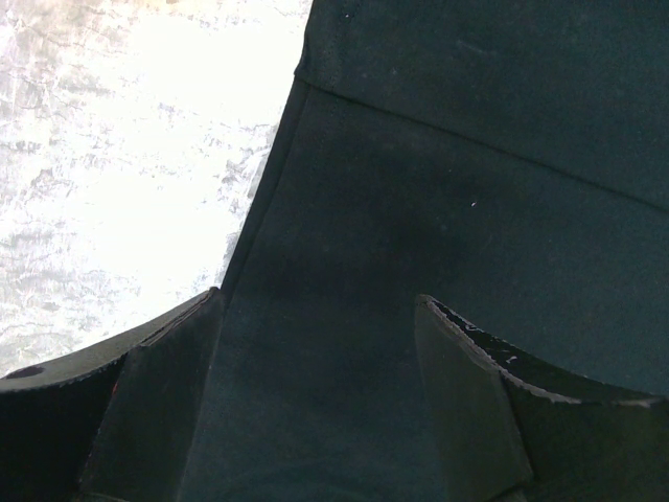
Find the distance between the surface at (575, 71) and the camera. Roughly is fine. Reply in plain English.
The surface at (575, 71) sits about 188 millimeters away.
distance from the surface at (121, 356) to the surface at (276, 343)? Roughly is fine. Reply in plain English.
~137 millimeters
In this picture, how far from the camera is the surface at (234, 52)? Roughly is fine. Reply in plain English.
About 178 millimeters from the camera.
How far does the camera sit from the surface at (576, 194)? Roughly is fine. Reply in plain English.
Close to 206 millimeters.
